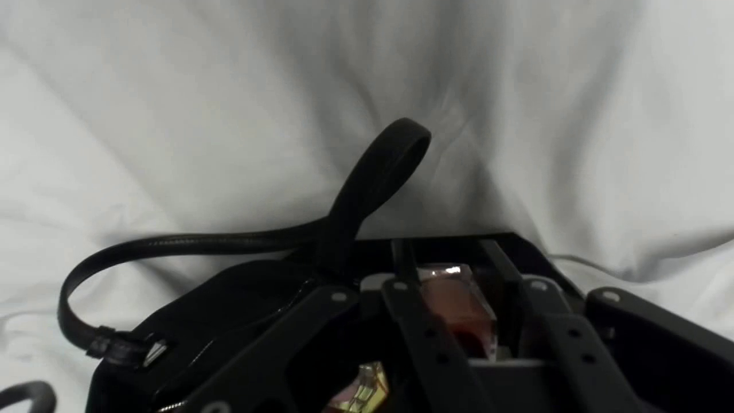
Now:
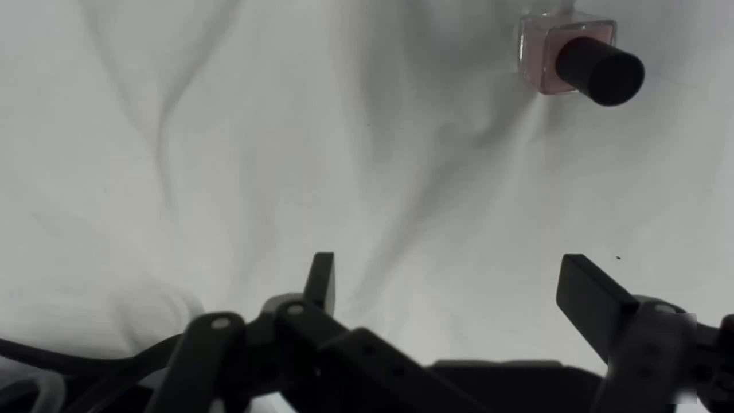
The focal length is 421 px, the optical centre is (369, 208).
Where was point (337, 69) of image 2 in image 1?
out of view
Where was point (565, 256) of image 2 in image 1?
on the gripper
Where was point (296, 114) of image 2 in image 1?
out of view
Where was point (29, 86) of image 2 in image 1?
out of view
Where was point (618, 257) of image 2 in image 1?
out of view
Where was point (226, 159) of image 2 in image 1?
out of view
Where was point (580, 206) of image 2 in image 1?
out of view
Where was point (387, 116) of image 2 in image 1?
out of view
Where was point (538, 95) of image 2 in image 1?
out of view
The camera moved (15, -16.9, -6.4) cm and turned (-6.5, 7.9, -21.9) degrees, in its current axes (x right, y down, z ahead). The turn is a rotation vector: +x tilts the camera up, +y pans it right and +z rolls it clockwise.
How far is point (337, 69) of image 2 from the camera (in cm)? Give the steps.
Match in image 1: out of view, so can't triangulate
Depth ~ 21.8 cm
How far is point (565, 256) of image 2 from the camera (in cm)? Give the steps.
Match in image 1: it moves with the camera, so can't triangulate
Depth ~ 15.6 cm
